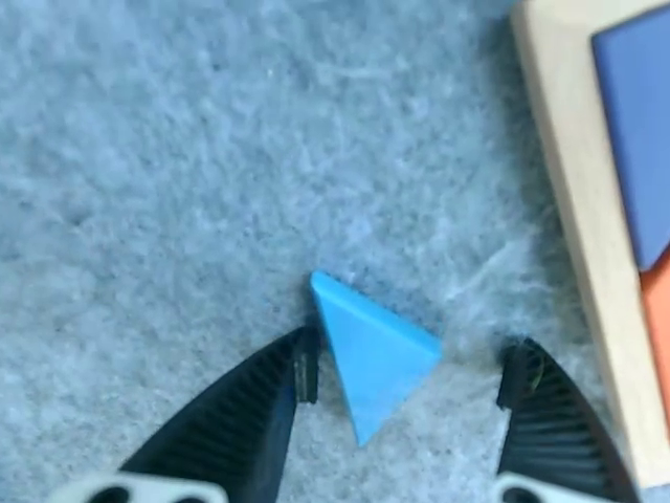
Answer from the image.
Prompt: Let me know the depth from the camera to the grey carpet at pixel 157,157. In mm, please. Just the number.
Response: 97

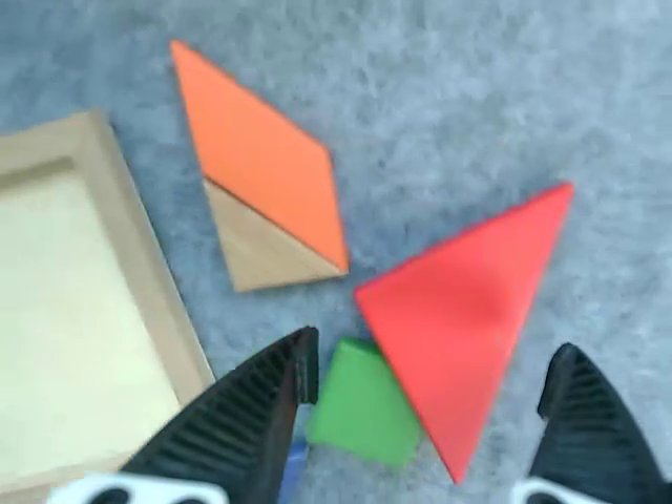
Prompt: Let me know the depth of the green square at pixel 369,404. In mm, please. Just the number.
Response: 145

